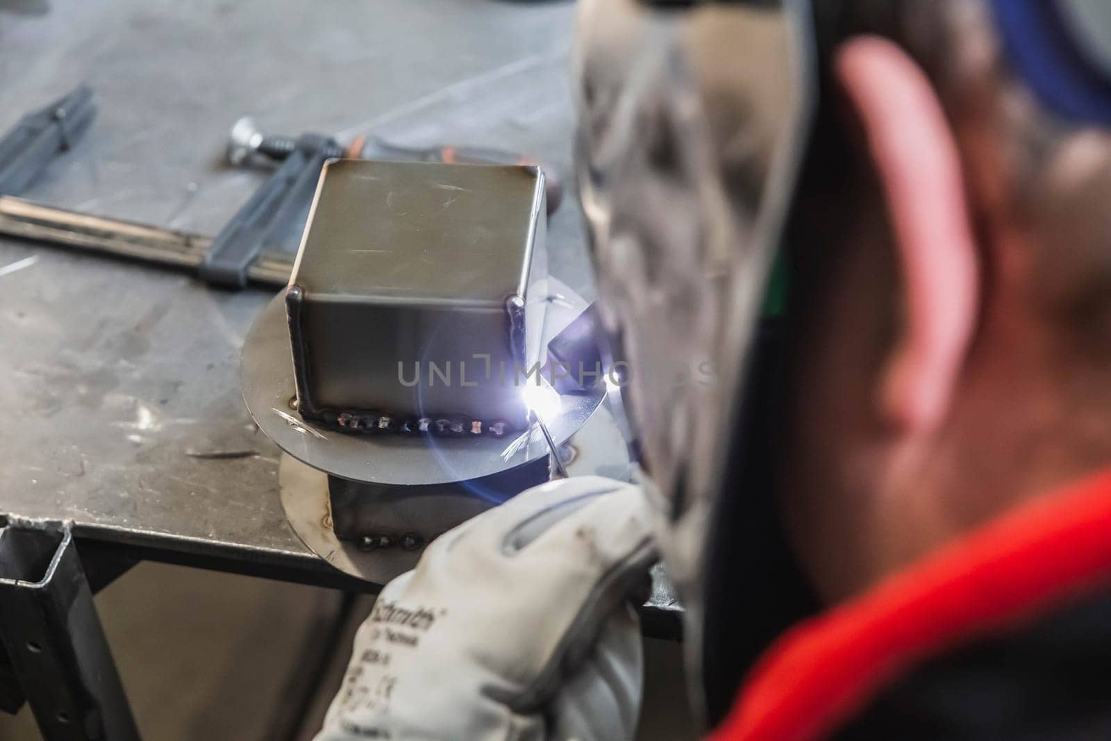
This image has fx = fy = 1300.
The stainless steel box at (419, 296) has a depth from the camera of 0.64 metres.
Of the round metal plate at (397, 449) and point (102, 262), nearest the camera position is the round metal plate at (397, 449).
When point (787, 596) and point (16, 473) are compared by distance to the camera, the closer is point (787, 596).
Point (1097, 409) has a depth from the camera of 0.38 metres.
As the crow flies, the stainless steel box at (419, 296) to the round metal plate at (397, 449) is 0.09 metres.
